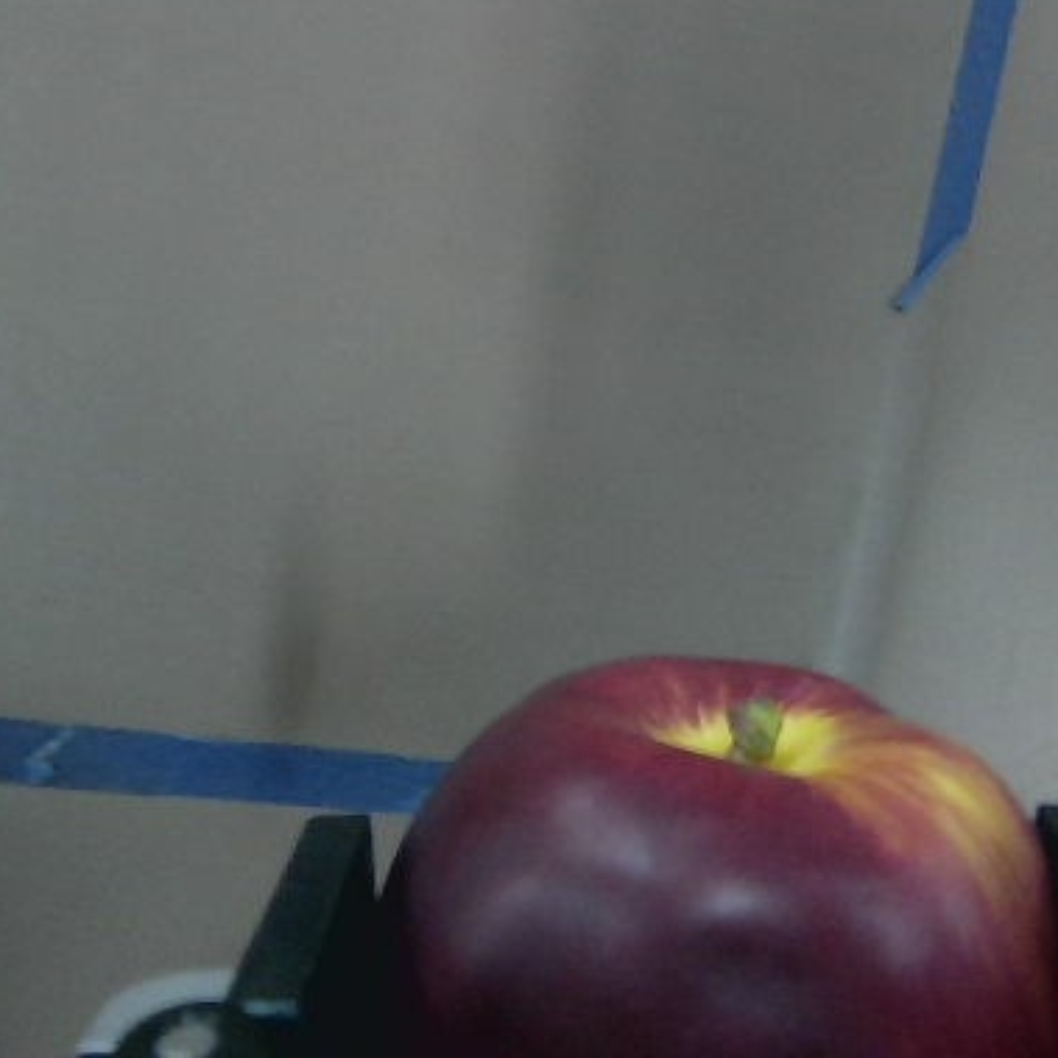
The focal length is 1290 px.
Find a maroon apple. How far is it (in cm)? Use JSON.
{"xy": [685, 855], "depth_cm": 13.2}
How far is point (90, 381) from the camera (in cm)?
20.0
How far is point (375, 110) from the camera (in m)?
0.213
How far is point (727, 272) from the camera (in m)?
0.234
